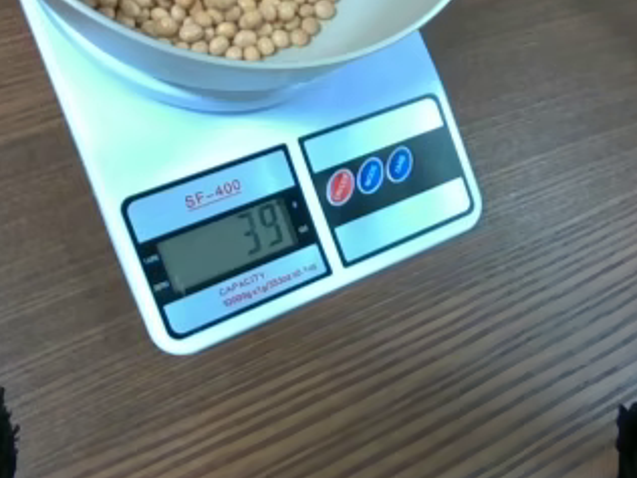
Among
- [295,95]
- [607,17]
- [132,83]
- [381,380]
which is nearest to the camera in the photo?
[132,83]

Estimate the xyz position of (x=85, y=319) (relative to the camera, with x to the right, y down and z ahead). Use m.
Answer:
(-0.088, 0.030, 0.250)

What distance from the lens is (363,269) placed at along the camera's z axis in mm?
270

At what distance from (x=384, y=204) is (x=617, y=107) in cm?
15.5

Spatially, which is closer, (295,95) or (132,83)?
(132,83)

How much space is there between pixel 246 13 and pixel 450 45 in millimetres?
120

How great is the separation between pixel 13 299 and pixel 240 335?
86mm

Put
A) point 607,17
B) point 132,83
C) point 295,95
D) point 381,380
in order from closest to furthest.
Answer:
point 132,83 < point 295,95 < point 381,380 < point 607,17

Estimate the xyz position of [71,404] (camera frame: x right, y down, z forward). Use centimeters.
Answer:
(-9.0, 6.0, 24.5)

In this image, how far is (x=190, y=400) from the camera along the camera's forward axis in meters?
0.26

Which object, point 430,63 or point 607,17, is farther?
point 607,17

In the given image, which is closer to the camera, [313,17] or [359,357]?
[313,17]

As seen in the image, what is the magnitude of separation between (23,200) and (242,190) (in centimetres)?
8.3

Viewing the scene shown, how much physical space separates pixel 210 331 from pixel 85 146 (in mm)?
82

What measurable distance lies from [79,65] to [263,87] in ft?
0.26

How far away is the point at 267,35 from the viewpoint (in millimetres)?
238

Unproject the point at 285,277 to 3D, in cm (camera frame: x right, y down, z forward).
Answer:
(-1.3, 1.5, 25.8)

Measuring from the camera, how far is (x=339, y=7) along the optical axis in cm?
25.0

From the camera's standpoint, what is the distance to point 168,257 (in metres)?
0.24

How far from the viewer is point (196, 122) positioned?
248 mm

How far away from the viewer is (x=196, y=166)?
247 millimetres

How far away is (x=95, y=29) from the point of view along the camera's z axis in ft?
0.56

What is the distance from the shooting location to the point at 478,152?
309 mm
